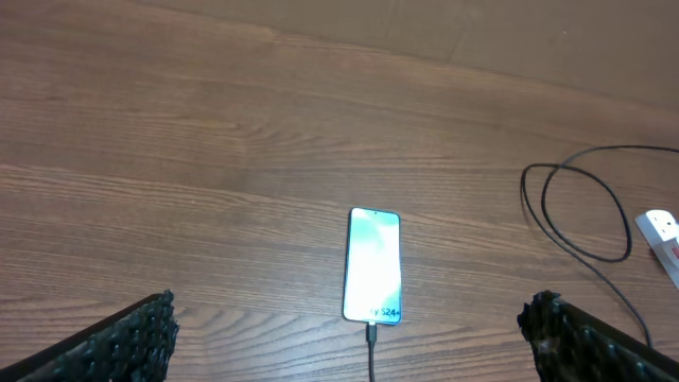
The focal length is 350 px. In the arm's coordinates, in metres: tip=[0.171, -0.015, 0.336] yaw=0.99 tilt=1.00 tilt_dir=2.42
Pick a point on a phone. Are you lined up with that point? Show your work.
Phone: pixel (373, 243)
Going straight down, the gripper lands at: (270, 371)
Gap right in the image ≈ 0.127 m
Gap up in the image ≈ 0.164 m
Image right, in the arm's axes = (cos(yaw), sin(yaw)) = (cos(0.99), sin(0.99)) = (0.549, 0.836)
Image up, in the arm's axes = (-sin(yaw), cos(yaw)) = (-0.836, 0.549)
Move = gap right × image right + gap up × image up = 0.127 × (0.549, 0.836) + 0.164 × (-0.836, 0.549) = (-0.067, 0.196) m
Goal = tip + move = (0.171, -0.015) + (-0.067, 0.196) = (0.104, 0.181) m
Length of the move = √((-0.067)² + 0.196²) = 0.207 m
Lined up (within 0.02 m)? 0.207 ≥ 0.02, so no
